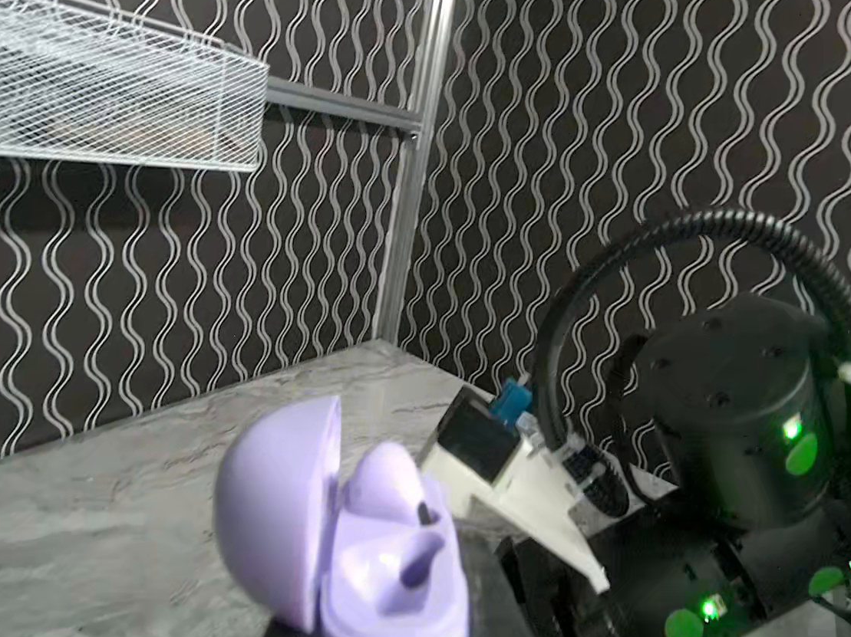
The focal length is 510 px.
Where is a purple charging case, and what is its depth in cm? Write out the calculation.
Location: (346, 559)
Edges: (289, 625), (454, 529)
Apparent span = √((454 - 289)² + (625 - 529)²) = 191 px
Actual span ≈ 2.6 cm
Depth = focal length · actual span / apparent span = 510 · 2.6 / 191 = 6.9 cm
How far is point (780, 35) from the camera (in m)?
0.63
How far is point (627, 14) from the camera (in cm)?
73.9
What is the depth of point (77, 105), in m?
0.41
